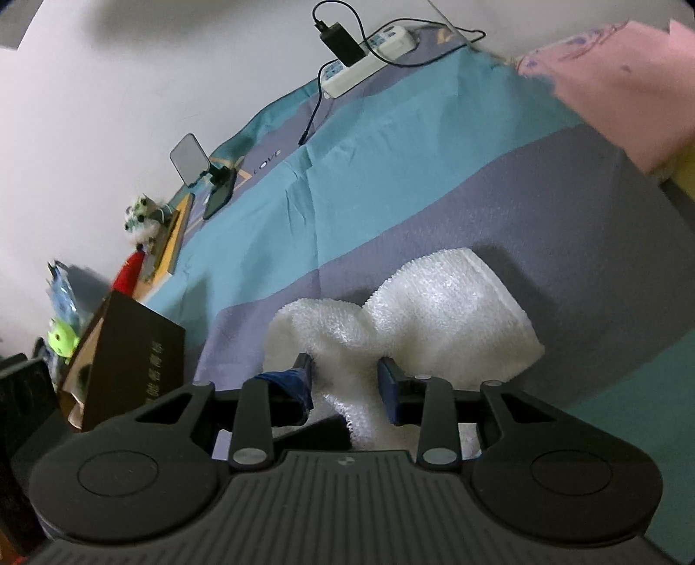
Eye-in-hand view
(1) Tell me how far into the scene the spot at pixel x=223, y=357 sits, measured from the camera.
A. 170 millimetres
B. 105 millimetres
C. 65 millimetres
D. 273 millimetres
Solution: D
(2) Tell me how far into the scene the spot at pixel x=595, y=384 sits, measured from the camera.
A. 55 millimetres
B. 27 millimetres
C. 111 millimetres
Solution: C
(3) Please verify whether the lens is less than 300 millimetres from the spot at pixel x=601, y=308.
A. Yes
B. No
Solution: A
